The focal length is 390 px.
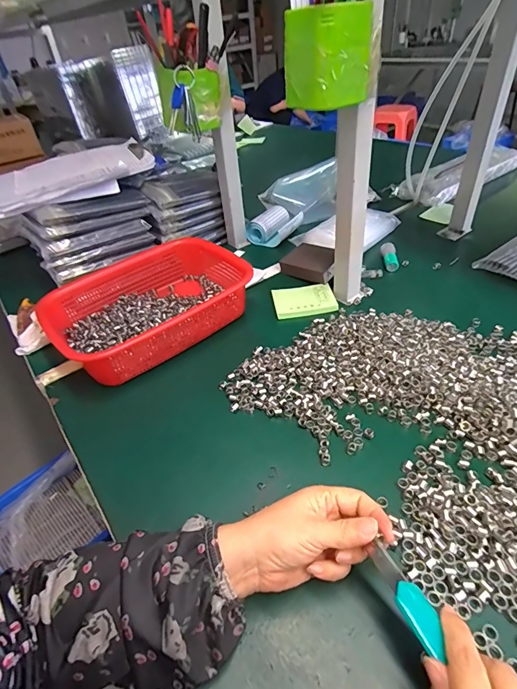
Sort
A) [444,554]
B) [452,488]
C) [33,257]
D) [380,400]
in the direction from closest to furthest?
[444,554]
[452,488]
[380,400]
[33,257]

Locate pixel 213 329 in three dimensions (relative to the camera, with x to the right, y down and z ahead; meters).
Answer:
(-0.068, -0.022, 0.577)

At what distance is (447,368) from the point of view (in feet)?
1.508

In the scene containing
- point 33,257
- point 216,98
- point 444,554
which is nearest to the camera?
point 444,554

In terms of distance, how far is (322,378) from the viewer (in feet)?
1.592

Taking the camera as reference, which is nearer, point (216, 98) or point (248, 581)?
point (248, 581)

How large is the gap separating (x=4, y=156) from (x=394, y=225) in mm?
1283

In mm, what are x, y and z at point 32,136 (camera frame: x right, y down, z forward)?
(-757, -697, 1296)

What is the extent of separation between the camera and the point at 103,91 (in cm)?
179.0

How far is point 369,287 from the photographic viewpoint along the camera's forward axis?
649mm

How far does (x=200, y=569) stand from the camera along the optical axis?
277 millimetres

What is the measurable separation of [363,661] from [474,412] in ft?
0.857

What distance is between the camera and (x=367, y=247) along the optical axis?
0.727 m

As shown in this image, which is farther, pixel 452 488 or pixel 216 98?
pixel 216 98

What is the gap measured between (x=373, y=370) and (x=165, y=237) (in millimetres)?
484

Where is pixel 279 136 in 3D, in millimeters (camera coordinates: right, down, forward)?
(99, -991, 1842)

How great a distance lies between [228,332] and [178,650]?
15.72 inches

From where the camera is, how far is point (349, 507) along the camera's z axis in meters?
0.305

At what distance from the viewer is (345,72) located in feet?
1.275

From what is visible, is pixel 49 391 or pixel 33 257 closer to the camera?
pixel 49 391

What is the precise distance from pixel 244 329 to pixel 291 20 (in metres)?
0.369

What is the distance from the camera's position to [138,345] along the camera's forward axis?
0.493 m

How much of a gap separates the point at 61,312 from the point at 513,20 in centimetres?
79.3
